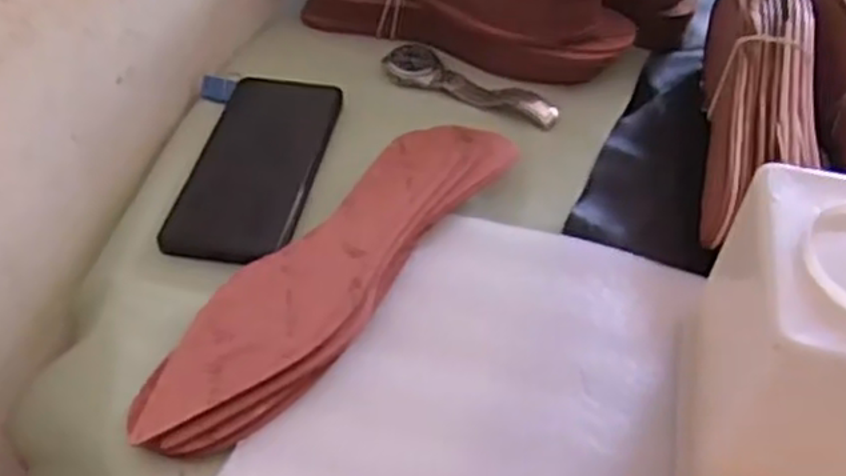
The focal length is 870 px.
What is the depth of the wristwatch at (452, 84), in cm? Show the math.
Edge pixels: (384, 56), (559, 110)
True size ≈ 13.1 cm
Size in pixels = √((559 - 384)² + (110 - 56)²) = 183 px
Distance = focal length · true size / size in pixels = 870 · 13.1 / 183 = 62.3 cm
